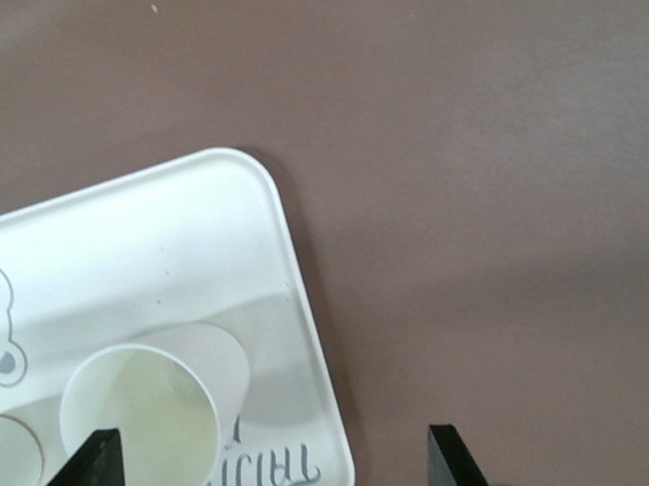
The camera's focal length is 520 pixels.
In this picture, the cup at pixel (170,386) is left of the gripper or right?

Left

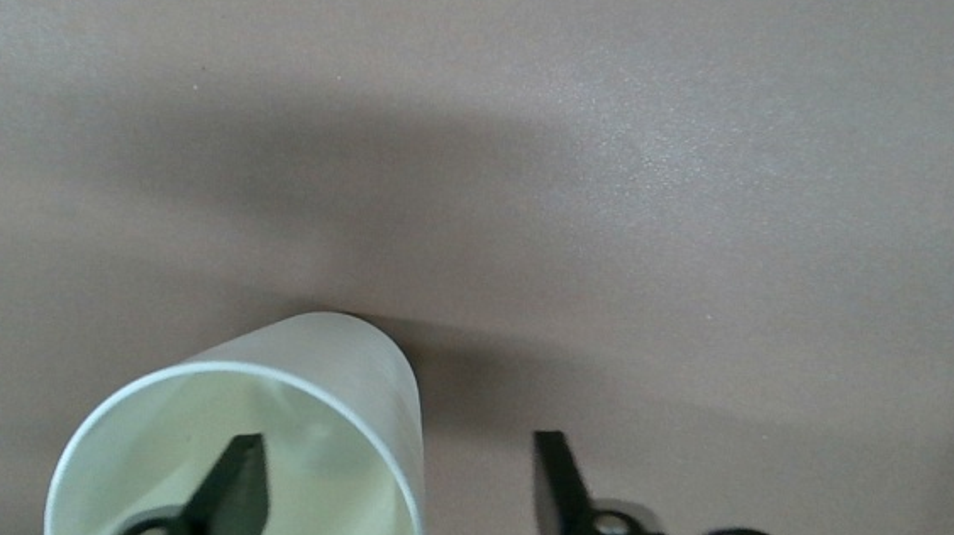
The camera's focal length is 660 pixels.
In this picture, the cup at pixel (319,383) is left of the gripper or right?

Left

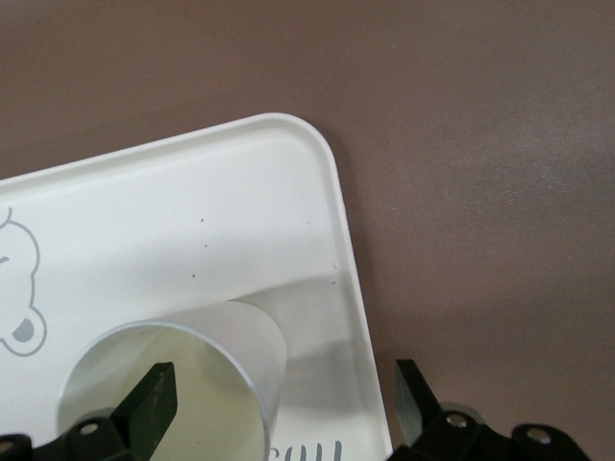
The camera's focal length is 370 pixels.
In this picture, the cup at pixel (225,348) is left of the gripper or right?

Left

